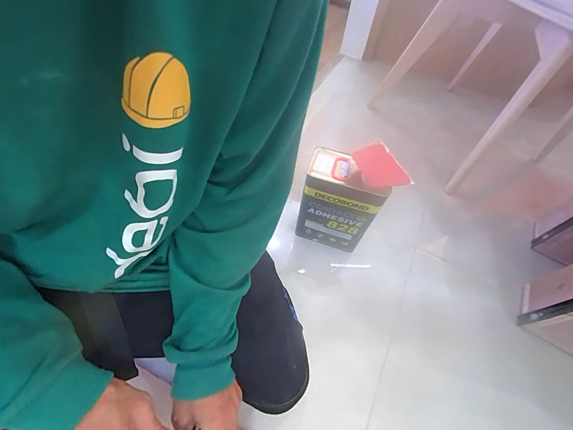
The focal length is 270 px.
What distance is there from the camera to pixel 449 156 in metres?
0.938

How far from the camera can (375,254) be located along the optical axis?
0.717 m

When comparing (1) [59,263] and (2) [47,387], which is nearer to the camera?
(2) [47,387]

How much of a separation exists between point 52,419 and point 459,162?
3.528 ft

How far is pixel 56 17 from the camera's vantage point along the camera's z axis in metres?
0.138

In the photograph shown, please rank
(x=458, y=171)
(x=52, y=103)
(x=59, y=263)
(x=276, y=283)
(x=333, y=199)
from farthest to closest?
(x=458, y=171) > (x=333, y=199) > (x=276, y=283) > (x=59, y=263) > (x=52, y=103)

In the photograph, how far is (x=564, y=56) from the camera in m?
0.489

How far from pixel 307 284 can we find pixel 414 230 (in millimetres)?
362

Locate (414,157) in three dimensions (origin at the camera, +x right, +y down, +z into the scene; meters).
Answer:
(0.511, -0.230, 1.059)

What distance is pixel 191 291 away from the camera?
32.1 cm

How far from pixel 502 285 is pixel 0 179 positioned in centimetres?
92.6

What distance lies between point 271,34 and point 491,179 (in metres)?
1.072

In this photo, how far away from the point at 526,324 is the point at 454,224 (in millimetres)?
306

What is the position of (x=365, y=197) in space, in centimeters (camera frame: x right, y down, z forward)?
(15.4, -3.5, 52.1)

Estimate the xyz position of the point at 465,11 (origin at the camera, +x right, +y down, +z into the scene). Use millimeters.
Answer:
(467, -530, 693)

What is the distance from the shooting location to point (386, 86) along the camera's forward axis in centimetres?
101.2

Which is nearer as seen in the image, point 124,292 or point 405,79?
point 124,292

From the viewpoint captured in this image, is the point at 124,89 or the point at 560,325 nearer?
the point at 124,89

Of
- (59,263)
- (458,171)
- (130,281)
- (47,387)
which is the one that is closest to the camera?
(47,387)

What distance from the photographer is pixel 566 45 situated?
0.473m

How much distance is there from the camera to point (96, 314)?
1.058ft

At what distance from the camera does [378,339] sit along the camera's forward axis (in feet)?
1.915

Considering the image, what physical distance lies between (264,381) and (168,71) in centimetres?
43.3
